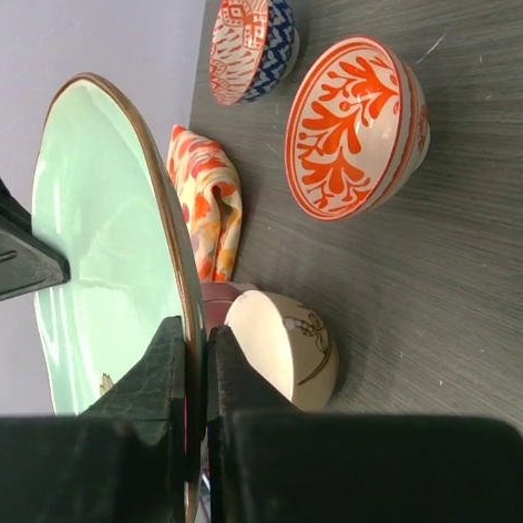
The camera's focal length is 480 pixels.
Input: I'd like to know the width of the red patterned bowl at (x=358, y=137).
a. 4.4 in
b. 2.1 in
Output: a
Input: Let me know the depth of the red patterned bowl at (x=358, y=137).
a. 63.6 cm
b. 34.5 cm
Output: b
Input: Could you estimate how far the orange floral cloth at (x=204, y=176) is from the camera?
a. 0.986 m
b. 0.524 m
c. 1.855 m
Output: b
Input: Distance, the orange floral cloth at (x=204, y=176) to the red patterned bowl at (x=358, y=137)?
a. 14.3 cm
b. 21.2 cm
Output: b
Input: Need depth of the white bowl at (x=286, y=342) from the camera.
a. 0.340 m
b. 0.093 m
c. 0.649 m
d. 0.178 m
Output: a
